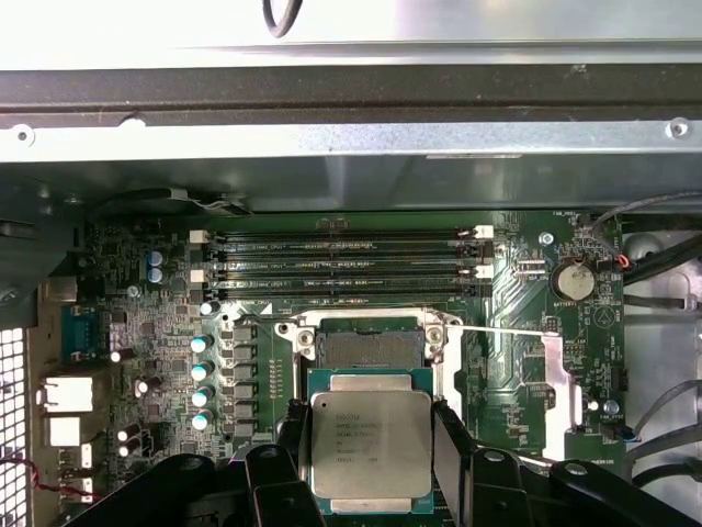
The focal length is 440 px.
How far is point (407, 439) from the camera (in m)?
0.149
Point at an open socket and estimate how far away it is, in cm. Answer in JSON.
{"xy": [365, 347], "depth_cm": 23.8}
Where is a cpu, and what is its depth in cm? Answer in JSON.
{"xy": [370, 444], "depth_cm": 15.0}
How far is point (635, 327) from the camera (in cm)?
25.7
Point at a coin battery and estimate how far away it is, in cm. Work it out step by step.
Pixel: (572, 280)
Edge pixels: (551, 282), (595, 282)
Span in pixels = 595 − 551 = 44 px
True span ≈ 2.3 cm
Distance from the camera = focal length × true span / span in pixels = 440 × 2.3 / 44 = 23.0 cm
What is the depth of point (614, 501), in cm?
9.1
